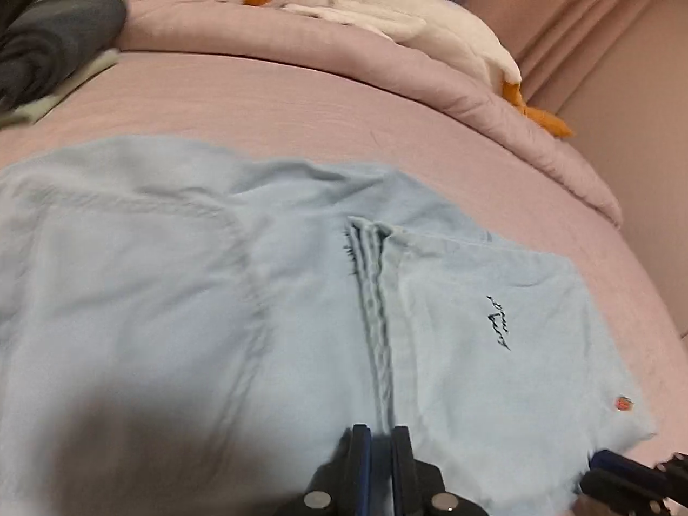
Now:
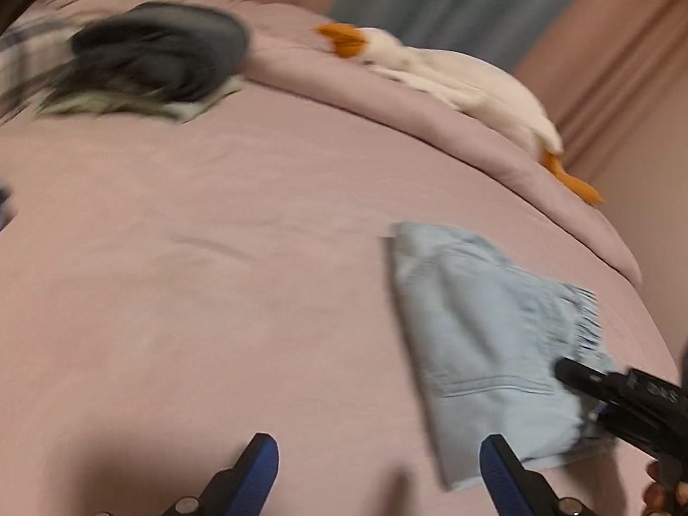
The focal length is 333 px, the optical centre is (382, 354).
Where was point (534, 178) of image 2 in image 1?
[489, 108]
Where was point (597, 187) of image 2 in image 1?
[564, 119]
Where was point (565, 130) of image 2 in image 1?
[528, 65]
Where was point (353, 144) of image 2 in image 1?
[240, 90]
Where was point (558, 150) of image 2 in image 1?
[516, 79]
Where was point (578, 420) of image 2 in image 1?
moved
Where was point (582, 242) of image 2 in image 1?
[553, 178]
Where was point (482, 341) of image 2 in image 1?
moved
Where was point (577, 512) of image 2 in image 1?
on the gripper
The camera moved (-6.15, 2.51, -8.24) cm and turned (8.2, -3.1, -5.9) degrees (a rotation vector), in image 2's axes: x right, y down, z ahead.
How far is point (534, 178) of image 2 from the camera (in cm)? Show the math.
Match in image 1: (489, 108)
Lens distortion: too large to triangulate
Estimated depth ~ 54.6 cm
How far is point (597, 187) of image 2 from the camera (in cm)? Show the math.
Match in image 1: (564, 119)
Lens distortion: too large to triangulate
Estimated depth ~ 118.5 cm
